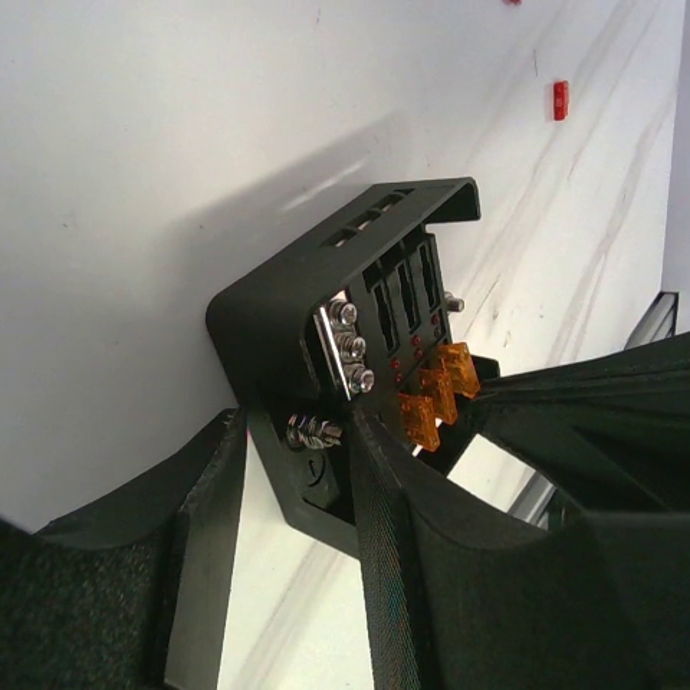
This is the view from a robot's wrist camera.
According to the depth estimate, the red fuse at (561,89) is 286 millimetres from the camera.
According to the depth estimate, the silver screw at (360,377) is 144 millimetres from the camera.
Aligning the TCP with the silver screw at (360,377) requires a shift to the right.
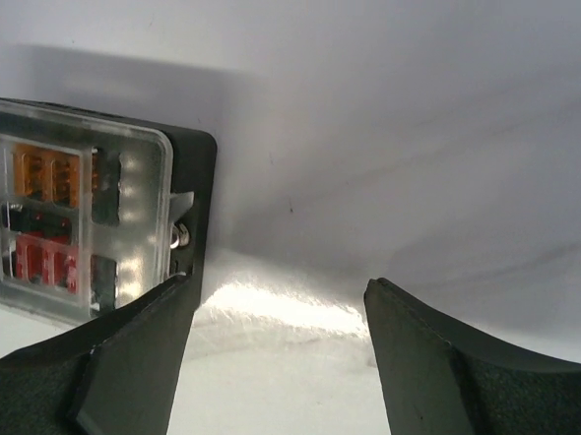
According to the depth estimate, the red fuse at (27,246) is 156 millimetres from the camera.
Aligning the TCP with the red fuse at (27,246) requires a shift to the left.
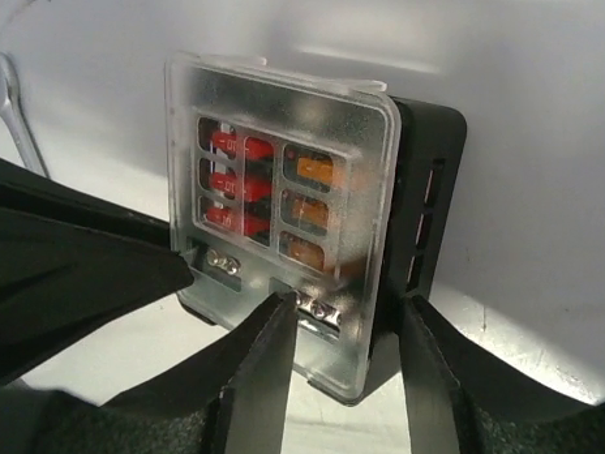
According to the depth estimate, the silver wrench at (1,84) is 304 millimetres from the camera.
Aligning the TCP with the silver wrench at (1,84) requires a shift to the left.
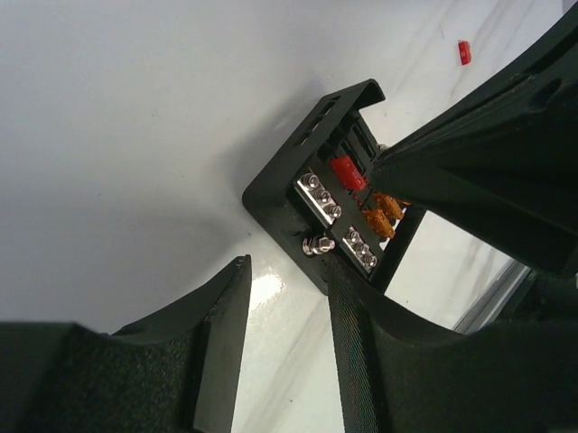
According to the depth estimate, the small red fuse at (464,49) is 296 millimetres from the camera.
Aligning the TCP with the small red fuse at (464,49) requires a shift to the right.
